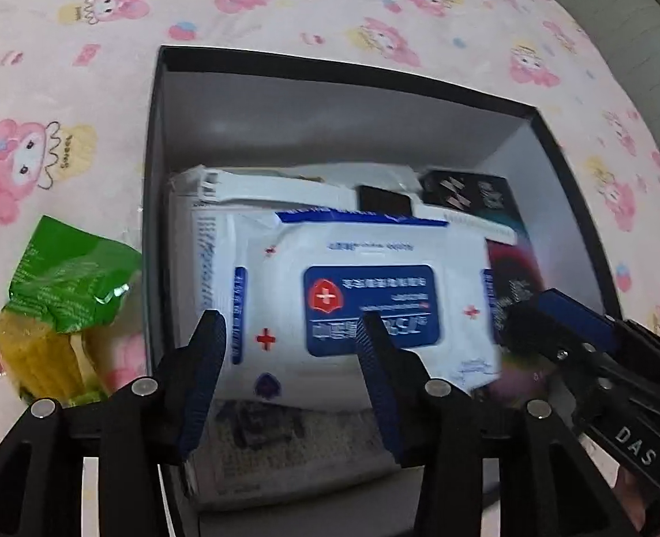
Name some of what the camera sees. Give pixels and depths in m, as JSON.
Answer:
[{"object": "box", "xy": [348, 82], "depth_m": 0.187}]

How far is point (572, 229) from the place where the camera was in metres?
0.240

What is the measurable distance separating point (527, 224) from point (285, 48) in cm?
28.3

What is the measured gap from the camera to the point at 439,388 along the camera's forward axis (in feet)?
0.266

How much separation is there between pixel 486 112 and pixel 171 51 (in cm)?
22.8

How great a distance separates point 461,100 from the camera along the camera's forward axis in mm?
221

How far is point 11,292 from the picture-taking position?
0.134 meters

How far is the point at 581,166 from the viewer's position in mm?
340

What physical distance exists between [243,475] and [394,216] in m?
0.163

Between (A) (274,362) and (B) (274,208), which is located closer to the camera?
(A) (274,362)

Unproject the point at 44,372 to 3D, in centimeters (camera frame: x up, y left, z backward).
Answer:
(-5.8, 13.9, -12.9)

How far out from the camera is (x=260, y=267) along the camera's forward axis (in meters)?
0.170

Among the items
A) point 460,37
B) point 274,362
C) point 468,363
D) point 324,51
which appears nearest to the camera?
point 274,362

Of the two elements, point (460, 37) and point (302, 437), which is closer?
point (302, 437)

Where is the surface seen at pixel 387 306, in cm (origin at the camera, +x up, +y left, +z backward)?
(-1.9, -2.9, -18.0)

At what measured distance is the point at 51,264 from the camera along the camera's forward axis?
0.148m

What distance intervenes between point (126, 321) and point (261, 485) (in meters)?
0.120

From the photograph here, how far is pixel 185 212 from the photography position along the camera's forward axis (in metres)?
0.182
